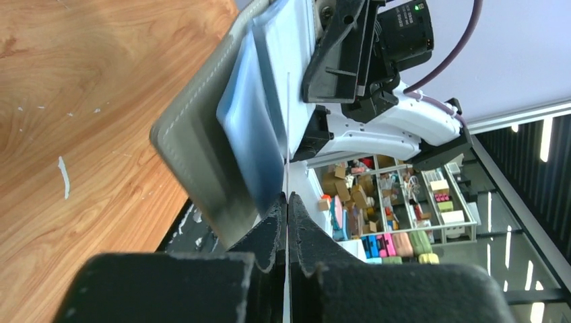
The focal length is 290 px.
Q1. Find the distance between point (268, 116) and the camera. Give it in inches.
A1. 5.5 inches.

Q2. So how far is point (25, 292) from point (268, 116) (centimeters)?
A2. 20.3 centimeters.

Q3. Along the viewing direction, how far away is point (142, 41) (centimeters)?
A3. 33.9 centimeters.

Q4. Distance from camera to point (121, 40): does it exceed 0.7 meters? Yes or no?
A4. No.

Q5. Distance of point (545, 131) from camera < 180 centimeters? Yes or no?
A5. No.

